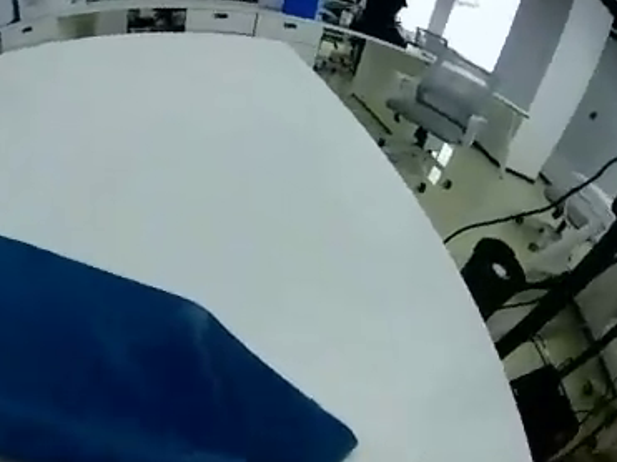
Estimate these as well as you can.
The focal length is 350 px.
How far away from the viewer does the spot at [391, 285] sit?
0.219 m
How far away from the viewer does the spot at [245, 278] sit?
0.188 m
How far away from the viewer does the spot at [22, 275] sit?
0.140 m
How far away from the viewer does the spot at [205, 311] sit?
0.153 m
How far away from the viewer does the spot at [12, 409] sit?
0.088 m
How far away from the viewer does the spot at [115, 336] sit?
0.131 m
